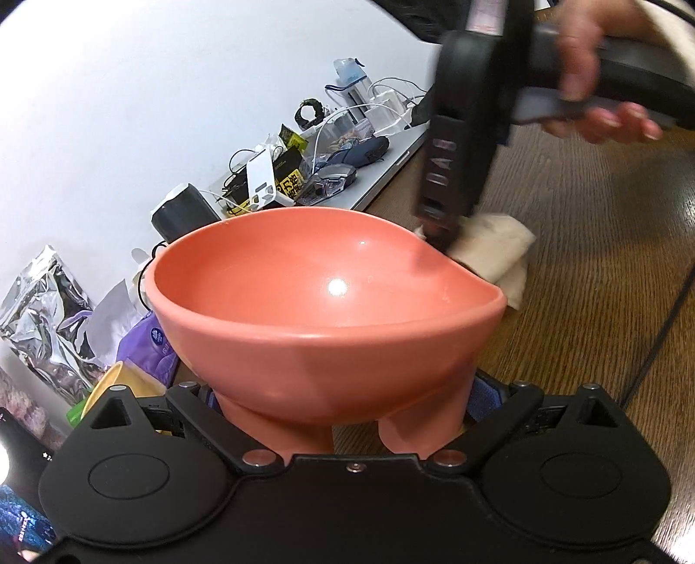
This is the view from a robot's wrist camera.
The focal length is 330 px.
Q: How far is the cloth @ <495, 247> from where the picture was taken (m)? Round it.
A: 0.15 metres.
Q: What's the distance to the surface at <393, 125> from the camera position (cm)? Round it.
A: 69 centimetres.
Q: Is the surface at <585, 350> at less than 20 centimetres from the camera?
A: Yep.
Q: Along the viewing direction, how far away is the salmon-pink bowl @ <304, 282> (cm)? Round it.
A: 17 centimetres.
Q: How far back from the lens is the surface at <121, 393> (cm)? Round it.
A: 8 centimetres.
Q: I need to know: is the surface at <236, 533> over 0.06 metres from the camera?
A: Nope.
